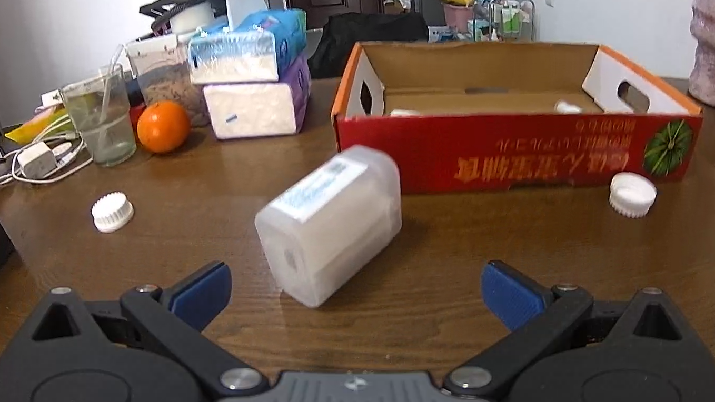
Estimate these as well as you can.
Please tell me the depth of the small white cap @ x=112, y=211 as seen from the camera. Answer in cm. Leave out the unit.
30.4
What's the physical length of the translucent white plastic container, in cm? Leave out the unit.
10.0
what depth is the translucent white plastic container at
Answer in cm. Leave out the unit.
21.1
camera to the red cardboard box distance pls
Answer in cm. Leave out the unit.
28.7
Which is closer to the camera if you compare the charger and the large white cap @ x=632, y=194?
large white cap
